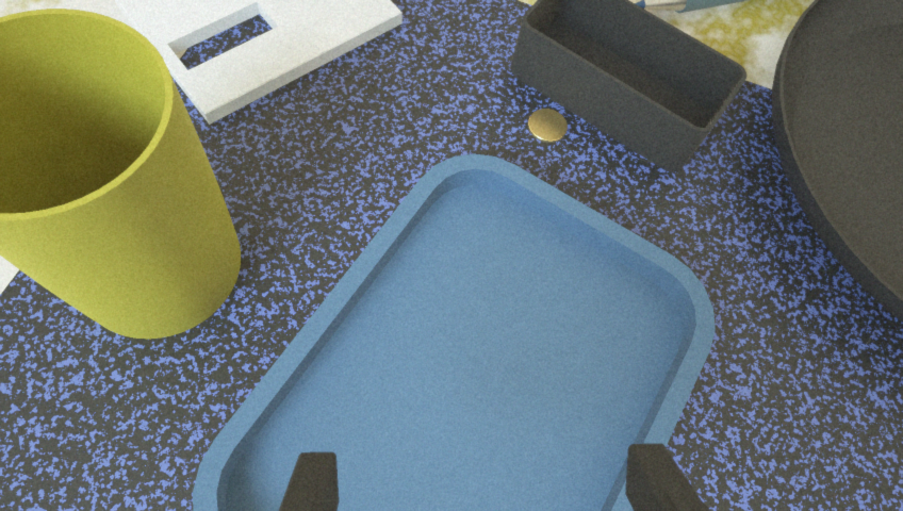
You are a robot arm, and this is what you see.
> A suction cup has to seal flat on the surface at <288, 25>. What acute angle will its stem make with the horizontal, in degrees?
90
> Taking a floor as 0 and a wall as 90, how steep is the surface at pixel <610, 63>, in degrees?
0
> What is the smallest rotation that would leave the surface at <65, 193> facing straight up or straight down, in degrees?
88
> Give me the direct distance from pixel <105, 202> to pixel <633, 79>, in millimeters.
259
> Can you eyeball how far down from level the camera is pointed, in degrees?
64
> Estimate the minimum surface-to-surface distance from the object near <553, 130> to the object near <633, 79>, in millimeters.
6
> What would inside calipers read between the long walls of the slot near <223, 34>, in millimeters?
20
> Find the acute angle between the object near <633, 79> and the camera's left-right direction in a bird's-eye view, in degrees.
36
